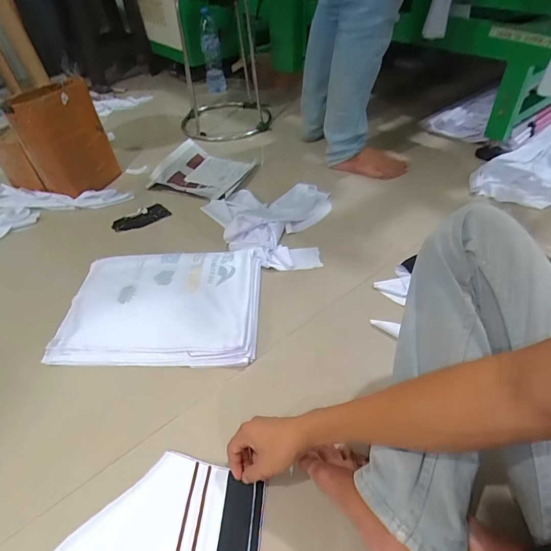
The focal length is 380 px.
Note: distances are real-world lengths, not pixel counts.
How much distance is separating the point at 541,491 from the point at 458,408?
121 mm

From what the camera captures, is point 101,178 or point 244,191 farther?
point 101,178

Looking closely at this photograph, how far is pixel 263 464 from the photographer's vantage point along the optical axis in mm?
491

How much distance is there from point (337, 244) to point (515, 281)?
0.505m

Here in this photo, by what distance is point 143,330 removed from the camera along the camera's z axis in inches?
28.88

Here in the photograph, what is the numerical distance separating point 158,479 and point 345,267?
1.880ft

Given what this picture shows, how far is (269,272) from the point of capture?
876mm

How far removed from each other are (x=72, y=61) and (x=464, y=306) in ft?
8.498

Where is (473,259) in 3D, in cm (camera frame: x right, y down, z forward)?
(24.3, -1.9, 46.8)

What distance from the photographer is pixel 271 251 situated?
35.59 inches

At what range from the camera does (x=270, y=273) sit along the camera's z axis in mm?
873

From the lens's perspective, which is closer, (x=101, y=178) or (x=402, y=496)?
(x=402, y=496)

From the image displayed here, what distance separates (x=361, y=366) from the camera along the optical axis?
0.685 meters

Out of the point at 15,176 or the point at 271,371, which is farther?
the point at 15,176

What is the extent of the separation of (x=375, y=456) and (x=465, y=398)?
0.502 ft

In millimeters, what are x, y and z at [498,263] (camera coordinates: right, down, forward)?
(269, -14, 460)

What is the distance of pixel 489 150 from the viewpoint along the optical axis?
1264 mm

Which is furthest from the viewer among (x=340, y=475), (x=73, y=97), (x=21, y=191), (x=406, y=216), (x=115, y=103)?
(x=115, y=103)

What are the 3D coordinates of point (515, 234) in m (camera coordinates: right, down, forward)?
(0.294, -0.050, 0.467)

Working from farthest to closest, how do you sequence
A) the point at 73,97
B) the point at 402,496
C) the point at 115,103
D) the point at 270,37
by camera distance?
1. the point at 115,103
2. the point at 270,37
3. the point at 73,97
4. the point at 402,496

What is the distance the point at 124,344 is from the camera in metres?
0.725

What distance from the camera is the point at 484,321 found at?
1.514 feet

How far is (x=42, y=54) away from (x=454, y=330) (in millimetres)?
2644
